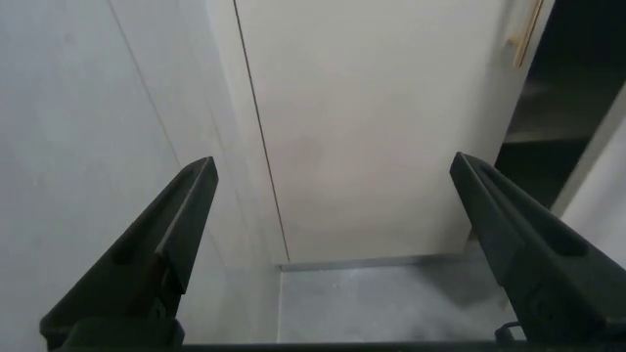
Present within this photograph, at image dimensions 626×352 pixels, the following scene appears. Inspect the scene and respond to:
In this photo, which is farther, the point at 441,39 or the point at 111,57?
the point at 441,39

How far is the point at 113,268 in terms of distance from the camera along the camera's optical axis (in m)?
0.08

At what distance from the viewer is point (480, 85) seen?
1.746 ft

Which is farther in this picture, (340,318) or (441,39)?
(340,318)

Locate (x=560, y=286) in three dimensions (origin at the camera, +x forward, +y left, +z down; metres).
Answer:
(0.072, -0.057, 0.025)

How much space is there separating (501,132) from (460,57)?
178mm

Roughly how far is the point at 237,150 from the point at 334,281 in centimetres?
40.4

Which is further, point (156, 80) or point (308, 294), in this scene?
point (308, 294)

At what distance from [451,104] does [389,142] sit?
0.12 meters

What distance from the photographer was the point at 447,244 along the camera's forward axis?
0.79 m

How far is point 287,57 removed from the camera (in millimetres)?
496

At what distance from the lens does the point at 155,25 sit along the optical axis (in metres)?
0.32

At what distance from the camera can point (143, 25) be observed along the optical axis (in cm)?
29.7

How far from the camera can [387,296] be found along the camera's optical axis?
721 millimetres

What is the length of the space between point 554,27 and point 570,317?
55.4 centimetres

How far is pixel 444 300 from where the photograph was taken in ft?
2.32

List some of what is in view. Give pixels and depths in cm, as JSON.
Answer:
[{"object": "closed door", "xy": [392, 127], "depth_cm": 57.4}]

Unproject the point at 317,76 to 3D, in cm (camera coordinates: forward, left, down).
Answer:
(51.5, -0.7, -16.5)
